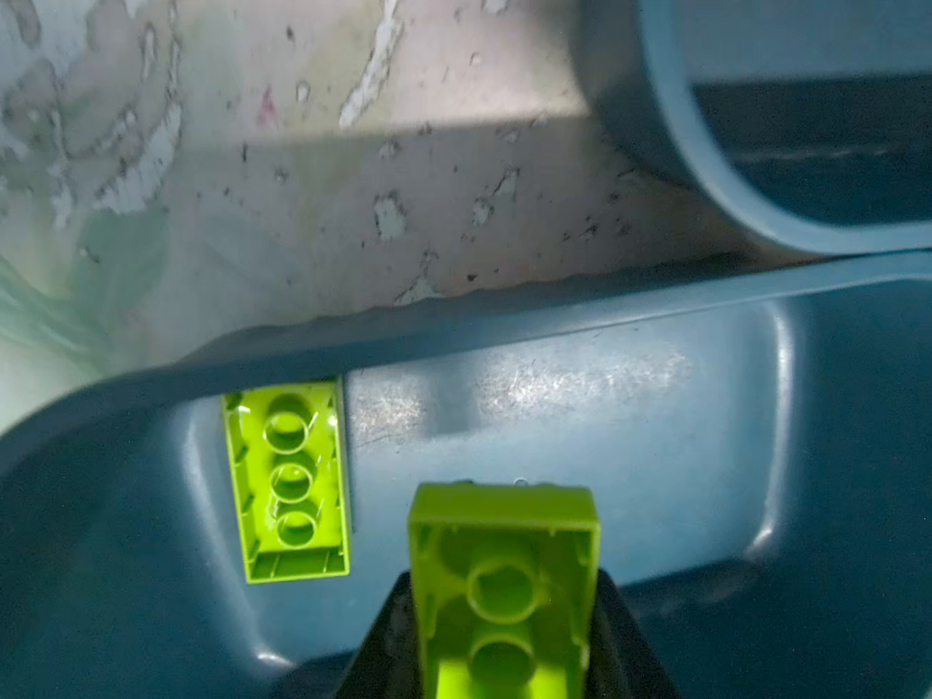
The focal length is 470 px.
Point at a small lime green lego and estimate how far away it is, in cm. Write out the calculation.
Pixel: (506, 546)
Edge pixels: (413, 590), (594, 590)
Span in the image = 594 - 413 = 181 px
Real span ≈ 2.9 cm
Distance = focal length · real span / span in the image = 470 · 2.9 / 181 = 7.5 cm
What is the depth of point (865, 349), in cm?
14.4
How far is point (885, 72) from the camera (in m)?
0.153
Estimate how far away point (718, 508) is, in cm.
18.9
